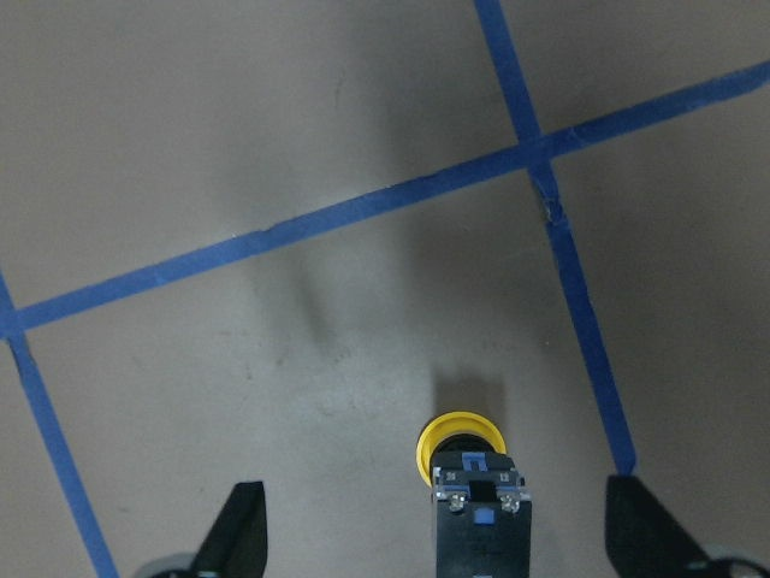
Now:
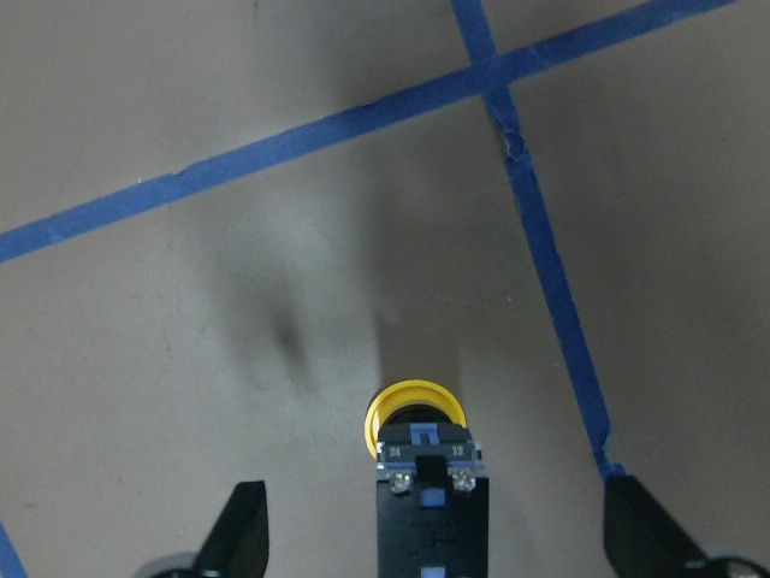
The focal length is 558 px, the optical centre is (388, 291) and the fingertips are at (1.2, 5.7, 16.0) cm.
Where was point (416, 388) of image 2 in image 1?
[463, 419]
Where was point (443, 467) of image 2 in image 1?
[492, 491]
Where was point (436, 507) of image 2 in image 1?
[487, 524]
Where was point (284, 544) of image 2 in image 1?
[342, 553]
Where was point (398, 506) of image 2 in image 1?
[455, 522]
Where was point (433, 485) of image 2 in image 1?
[484, 506]
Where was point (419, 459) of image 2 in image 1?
[472, 483]
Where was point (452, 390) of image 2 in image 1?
[495, 422]
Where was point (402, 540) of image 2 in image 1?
[457, 551]
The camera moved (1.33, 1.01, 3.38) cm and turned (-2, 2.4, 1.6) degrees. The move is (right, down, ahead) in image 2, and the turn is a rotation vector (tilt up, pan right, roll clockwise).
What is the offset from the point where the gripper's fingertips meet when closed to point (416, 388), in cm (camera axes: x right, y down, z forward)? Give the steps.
Match in image 1: (463, 419)
Lens distortion: small
Corrected for the turn = (463, 419) rotated by (2, -2.4, -1.6) degrees = (442, 396)
Shift in x = 442 - 416 = 26 px
Pixels from centre = 442 - 388 = 54 px
Depth = (focal length · move right - pixels from centre · move ahead) / shift = (558 · 1.33 - 54 · 3.38) / 26 = (742.14 - 182.52) / 26 = 559.62 / 26 = 21.5 cm
Right of the camera = (x - centre x) · depth / focal length = (416 - 388) · 21.5 / 558 = 1.1 cm
Down from the camera = (y - centre y) · depth / focal length = (388 - 291) · 21.5 / 558 = 3.7 cm
Offset = (right, down, depth) - fingertips = (1.1, 3.7, 21.5) - (1.2, 5.7, 16.0) = (-0.1, -2.0, 5.5) cm
Is that point where the fingertips would close? no
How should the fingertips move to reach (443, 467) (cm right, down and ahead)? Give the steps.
Match in image 1: (492, 491)
Lens distortion: small
Corrected for the turn = (492, 491) rotated by (2, -2.4, -1.6) degrees = (472, 465)
Shift in x = 472 - 443 = 29 px
Pixels from centre = 472 - 388 = 84 px
Depth = (focal length · move right - pixels from centre · move ahead) / shift = (558 · 1.33 - 84 · 3.38) / 29 = (742.14 - 283.92) / 29 = 458.22 / 29 = 15.8 cm
Right of the camera = (x - centre x) · depth / focal length = (443 - 388) · 15.8 / 558 = 1.6 cm
Down from the camera = (y - centre y) · depth / focal length = (467 - 291) · 15.8 / 558 = 5.0 cm
Offset = (right, down, depth) - fingertips = (1.6, 5.0, 15.8) - (1.2, 5.7, 16.0) = (0.4, -0.7, -0.2) cm
Is that point where the fingertips would close? yes
